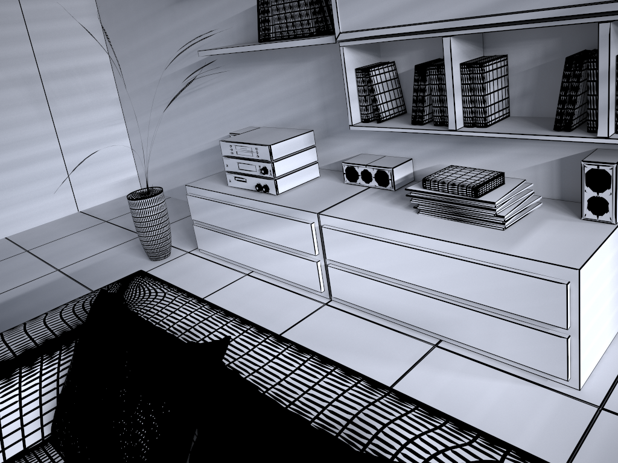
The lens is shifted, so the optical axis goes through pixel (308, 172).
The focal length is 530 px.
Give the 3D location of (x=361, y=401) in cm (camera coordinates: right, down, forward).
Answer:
(11, 47, 108)

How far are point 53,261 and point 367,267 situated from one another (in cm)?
235

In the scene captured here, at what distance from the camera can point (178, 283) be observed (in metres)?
2.98

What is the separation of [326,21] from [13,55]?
289 centimetres

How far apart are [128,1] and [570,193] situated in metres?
3.47

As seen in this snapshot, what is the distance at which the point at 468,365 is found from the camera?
6.48 feet

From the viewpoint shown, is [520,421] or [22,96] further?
[22,96]

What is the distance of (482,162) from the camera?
2.40 meters

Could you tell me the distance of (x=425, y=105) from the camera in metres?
2.26

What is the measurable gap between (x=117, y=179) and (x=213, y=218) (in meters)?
2.11

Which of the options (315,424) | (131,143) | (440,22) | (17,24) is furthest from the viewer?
(131,143)

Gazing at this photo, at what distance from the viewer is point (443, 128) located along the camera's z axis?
2186 millimetres

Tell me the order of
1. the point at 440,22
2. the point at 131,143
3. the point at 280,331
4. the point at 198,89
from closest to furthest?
the point at 440,22 → the point at 280,331 → the point at 198,89 → the point at 131,143

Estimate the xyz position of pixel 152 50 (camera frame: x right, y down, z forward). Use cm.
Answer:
(-121, -94, 411)

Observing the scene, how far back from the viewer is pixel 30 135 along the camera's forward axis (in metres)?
4.27

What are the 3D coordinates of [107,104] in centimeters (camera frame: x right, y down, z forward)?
(-177, -60, 469)

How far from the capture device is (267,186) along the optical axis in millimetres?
2798

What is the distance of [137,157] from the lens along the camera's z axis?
4.86 metres

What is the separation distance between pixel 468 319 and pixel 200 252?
1.88 metres

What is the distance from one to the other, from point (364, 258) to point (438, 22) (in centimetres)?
101

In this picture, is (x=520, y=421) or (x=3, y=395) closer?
(x=3, y=395)

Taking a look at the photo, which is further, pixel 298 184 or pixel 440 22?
pixel 298 184

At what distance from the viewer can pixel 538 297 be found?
1.75 meters
